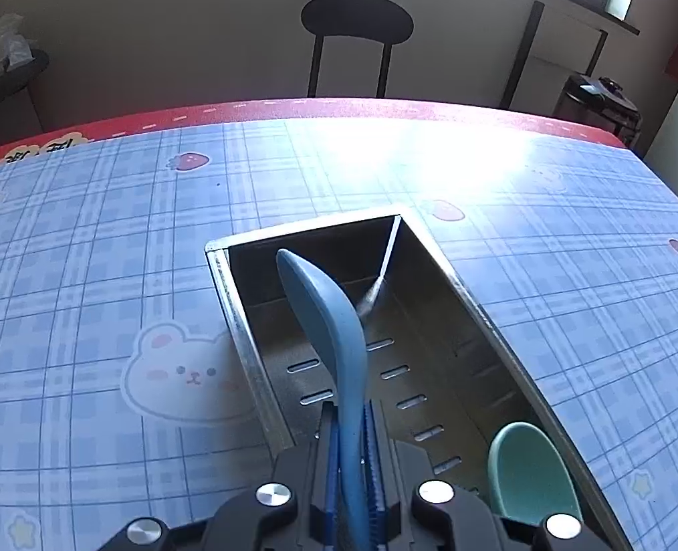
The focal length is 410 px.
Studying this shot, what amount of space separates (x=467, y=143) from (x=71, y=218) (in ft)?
1.056

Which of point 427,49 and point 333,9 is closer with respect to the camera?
point 333,9

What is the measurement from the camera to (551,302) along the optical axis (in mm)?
225

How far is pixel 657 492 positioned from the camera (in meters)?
0.143

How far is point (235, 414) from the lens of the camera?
15.6 centimetres

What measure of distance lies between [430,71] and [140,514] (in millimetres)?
1261

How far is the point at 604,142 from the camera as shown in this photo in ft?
1.471

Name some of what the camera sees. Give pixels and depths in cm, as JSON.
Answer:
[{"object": "tray", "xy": [489, 334], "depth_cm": 15.1}]

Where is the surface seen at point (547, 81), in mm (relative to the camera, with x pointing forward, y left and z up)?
(1206, -722, 701)

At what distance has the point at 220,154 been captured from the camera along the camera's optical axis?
28.5 centimetres

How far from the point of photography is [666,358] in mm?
207

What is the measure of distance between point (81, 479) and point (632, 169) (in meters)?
0.589

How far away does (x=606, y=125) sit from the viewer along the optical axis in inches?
37.01

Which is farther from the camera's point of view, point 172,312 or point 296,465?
point 172,312

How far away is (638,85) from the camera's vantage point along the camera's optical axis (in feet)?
4.137

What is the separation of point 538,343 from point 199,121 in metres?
0.304

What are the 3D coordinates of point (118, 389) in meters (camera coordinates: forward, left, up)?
(0.155, 0.096, -0.047)
